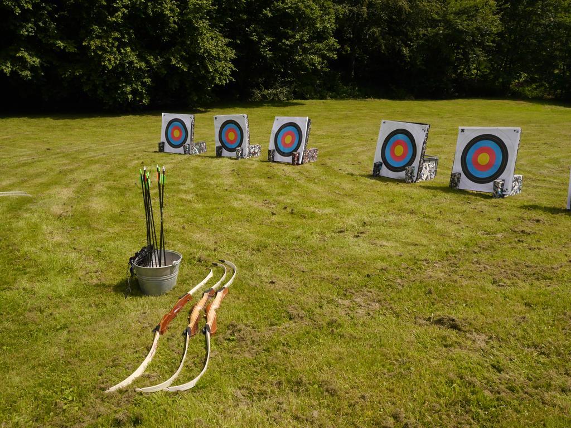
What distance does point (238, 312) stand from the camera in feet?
12.8

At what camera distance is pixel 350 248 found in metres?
5.32

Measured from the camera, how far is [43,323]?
378 cm

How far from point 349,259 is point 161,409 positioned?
2797mm

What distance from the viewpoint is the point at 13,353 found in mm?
3363

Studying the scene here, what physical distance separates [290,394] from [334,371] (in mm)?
372

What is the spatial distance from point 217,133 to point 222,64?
1244 centimetres

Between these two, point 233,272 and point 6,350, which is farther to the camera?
point 233,272

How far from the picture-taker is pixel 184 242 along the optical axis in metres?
5.61

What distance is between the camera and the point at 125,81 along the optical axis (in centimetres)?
2022

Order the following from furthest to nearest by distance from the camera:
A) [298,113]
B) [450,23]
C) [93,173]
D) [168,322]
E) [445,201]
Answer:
[450,23]
[298,113]
[93,173]
[445,201]
[168,322]

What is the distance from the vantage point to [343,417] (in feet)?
8.78

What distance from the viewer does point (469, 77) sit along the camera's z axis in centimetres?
3672

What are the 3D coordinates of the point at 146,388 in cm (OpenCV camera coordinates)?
(-91, 115, 291)

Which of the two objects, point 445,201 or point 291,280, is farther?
point 445,201

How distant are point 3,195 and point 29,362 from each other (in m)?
5.43

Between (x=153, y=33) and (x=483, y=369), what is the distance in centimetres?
2178

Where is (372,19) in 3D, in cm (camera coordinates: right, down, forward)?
(649, -1449, 3288)

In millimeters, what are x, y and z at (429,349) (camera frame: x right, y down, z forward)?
(1079, 1017, 3324)

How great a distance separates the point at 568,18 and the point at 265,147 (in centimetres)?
3250

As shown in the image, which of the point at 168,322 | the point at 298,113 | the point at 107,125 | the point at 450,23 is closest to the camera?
the point at 168,322

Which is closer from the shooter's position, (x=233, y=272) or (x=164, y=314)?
(x=164, y=314)

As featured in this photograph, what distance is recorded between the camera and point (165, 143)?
39.4 feet
